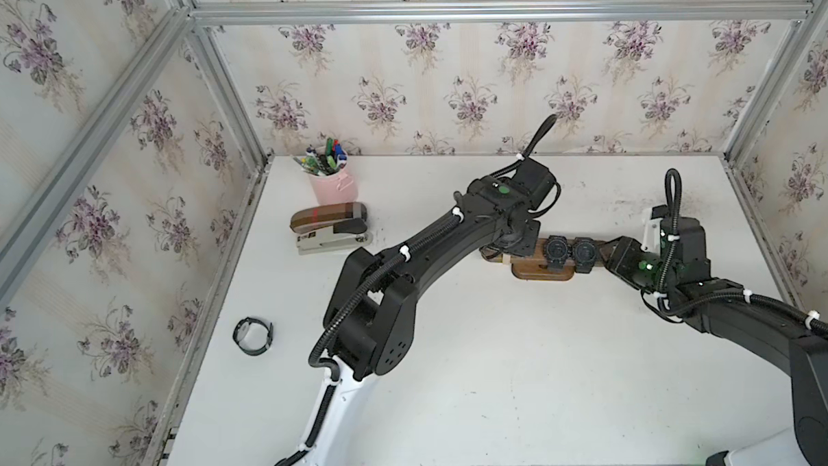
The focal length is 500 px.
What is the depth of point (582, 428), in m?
0.822
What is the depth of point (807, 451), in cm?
48.3
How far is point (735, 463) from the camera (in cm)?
63.7
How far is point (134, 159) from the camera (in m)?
0.859
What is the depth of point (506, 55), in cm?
106.8
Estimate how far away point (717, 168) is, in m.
1.216
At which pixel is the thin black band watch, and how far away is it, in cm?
(240, 328), 90.0 cm
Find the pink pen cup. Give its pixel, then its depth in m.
(338, 188), 1.047 m
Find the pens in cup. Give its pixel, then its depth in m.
(327, 162), 1.034 m
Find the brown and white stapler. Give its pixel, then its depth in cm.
(334, 227), 102.0 cm
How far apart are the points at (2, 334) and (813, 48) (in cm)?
137.7
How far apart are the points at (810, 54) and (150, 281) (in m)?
1.312
